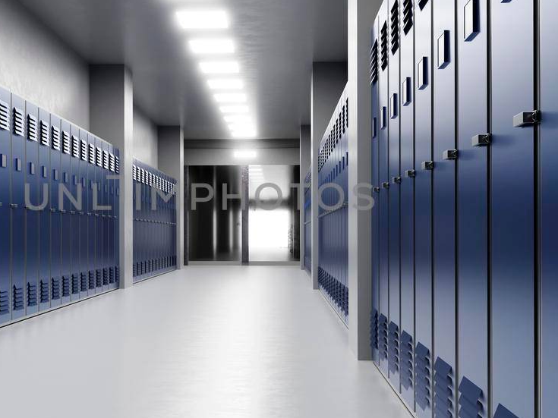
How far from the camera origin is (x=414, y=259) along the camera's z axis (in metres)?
4.14

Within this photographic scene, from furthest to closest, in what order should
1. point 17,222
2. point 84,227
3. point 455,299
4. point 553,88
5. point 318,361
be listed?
point 84,227, point 17,222, point 318,361, point 455,299, point 553,88

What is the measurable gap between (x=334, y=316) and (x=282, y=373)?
4219 millimetres

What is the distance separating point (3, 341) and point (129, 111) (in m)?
8.68

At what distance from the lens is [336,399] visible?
4.61 m

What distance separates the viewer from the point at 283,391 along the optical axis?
480 cm

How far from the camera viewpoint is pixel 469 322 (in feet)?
9.74

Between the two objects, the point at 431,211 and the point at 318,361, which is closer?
the point at 431,211

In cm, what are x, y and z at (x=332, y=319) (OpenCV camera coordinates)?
(63, 135, 933)

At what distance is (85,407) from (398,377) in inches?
74.0

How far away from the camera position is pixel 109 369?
17.6 feet

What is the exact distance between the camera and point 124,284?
14.1 m

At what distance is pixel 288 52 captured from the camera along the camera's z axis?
13.5 m

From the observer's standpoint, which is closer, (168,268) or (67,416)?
(67,416)

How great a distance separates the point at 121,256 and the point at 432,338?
435 inches

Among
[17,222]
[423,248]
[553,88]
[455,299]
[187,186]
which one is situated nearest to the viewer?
[553,88]

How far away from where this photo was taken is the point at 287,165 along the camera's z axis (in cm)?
2599

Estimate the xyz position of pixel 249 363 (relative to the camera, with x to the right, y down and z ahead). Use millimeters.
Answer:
(-235, 1182, 5782)

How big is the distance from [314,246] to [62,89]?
5.58 metres

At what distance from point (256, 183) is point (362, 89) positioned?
23.7 m

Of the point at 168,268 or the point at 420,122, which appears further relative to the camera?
the point at 168,268

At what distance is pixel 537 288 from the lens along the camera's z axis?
2.22 m

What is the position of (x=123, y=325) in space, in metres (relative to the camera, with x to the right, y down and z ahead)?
(-1.72, 1.28, 8.14)
